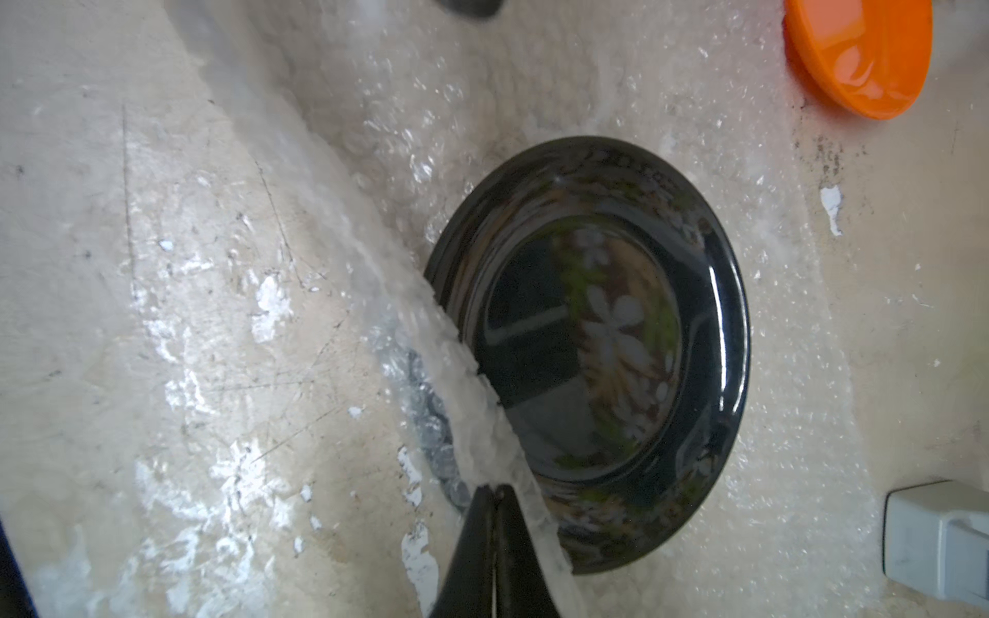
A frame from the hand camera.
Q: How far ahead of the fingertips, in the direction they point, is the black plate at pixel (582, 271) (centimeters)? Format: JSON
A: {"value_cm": 7.3}
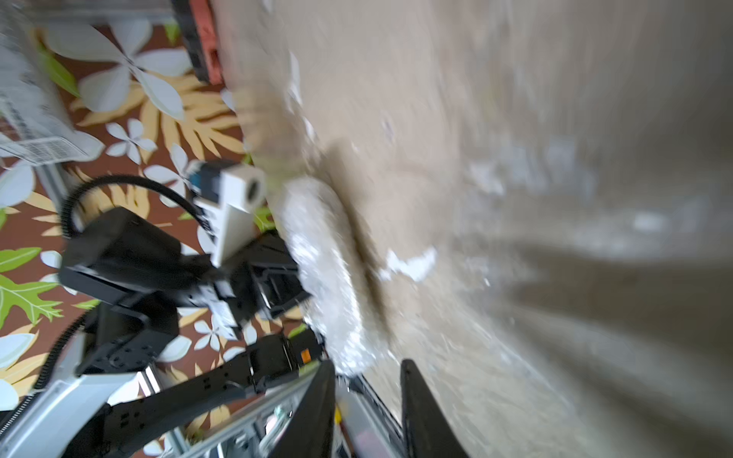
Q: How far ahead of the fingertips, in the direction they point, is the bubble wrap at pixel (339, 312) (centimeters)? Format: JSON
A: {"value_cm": 8.3}
